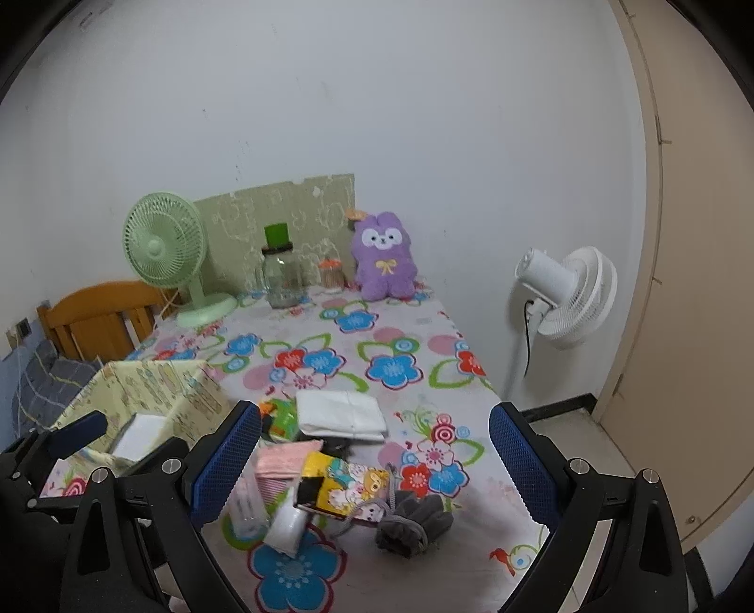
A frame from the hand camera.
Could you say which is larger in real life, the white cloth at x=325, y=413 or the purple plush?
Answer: The purple plush.
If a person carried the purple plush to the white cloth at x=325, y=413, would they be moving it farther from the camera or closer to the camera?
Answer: Closer.
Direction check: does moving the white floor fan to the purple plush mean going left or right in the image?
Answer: Left.
